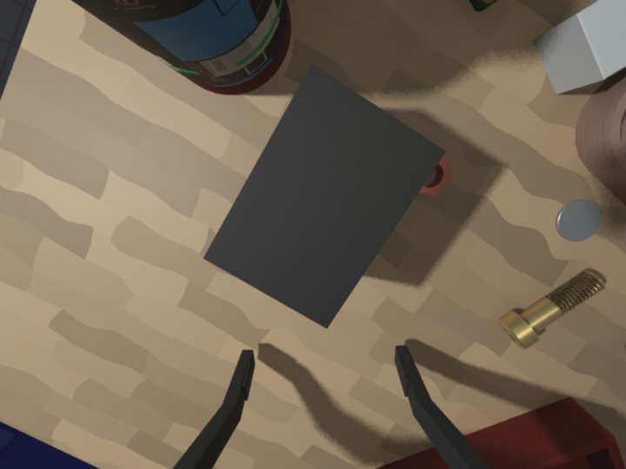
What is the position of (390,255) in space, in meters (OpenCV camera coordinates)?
(0.035, 0.010, 0.148)

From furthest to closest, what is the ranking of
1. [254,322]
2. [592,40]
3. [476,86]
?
1. [254,322]
2. [476,86]
3. [592,40]

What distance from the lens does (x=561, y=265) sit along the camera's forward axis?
147mm

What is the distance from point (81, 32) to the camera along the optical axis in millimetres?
132

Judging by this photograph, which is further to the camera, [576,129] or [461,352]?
[461,352]

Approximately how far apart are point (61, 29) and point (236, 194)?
95 mm

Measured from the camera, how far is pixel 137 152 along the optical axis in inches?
5.54

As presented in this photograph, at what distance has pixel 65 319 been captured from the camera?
0.157 metres

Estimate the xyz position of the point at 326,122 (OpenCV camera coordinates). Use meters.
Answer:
(0.003, -0.028, 0.082)

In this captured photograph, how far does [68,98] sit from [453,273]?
183 mm

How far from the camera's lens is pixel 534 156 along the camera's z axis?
0.453 ft

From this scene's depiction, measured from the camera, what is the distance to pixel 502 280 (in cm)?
14.9

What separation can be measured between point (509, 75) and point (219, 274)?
14.9 centimetres

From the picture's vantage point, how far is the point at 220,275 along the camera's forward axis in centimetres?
15.1

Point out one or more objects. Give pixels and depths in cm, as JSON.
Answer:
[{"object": "nut", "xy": [439, 179], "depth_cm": 13.5}, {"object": "cube", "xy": [585, 46], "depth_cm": 11.0}, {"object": "coin", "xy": [578, 220], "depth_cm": 14.1}, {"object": "bolt", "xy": [549, 309], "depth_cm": 13.9}, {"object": "block", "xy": [322, 198], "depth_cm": 8.6}]

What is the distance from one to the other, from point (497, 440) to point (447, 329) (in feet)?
0.194

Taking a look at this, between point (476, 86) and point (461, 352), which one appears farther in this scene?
point (461, 352)

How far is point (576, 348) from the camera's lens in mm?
155
